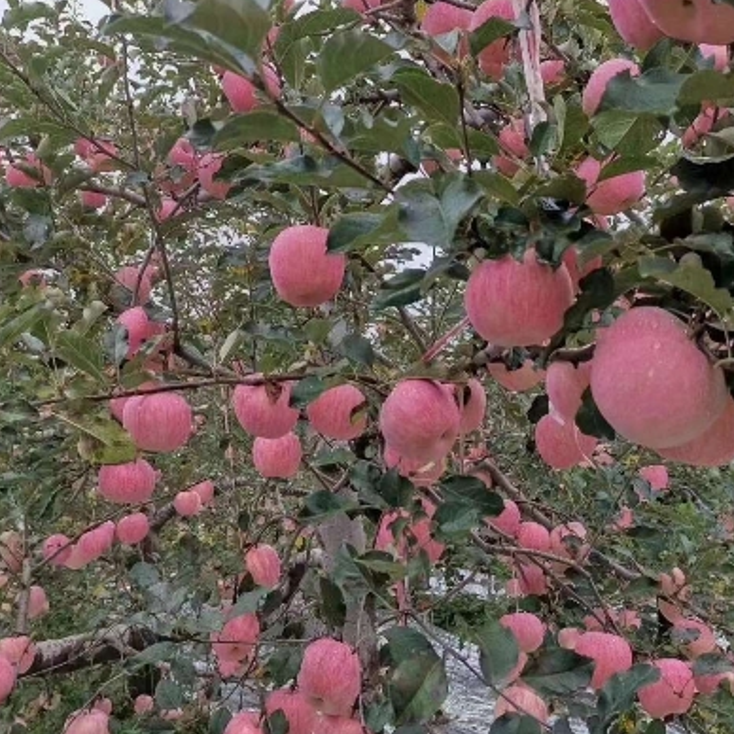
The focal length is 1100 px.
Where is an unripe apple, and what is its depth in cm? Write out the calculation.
Pixel: (655, 381)
Opposite edges: (613, 324), (697, 436)
Apparent size = √((697 − 613)² + (436 − 324)²) = 140 px
Physical size ≈ 9.2 cm
Distance = focal length × physical size ÷ apparent size = 1100 × 9.2 ÷ 140 = 72.3 cm
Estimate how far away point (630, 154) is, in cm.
75.1
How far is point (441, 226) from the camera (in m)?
0.70
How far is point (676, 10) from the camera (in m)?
0.71
